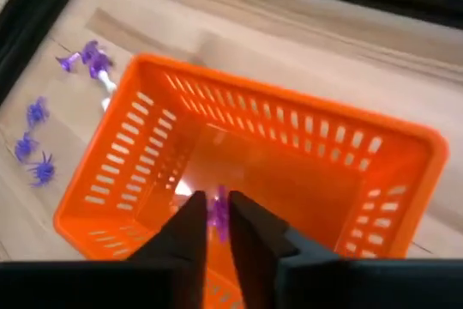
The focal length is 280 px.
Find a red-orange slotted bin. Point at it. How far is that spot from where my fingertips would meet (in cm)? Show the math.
Where the fingertips would meet: at (220, 201), depth ≈ 10.9 cm
Red-orange slotted bin: at (258, 163), depth ≈ 17.4 cm
Forward = object depth - fingertip depth = 17.4 - 10.9 = 6.5 cm
Right of the fingertips ≈ 3.0 cm
Down from the fingertips ≈ -1.3 cm
Total distance = sqrt(forward^2 + right^2 + down^2) = sqrt(6.5^2 + 3.0^2 + (-1.3)^2) = 7.3 cm
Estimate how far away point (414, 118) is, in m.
0.15
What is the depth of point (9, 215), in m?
0.26
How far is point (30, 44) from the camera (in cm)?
30.7
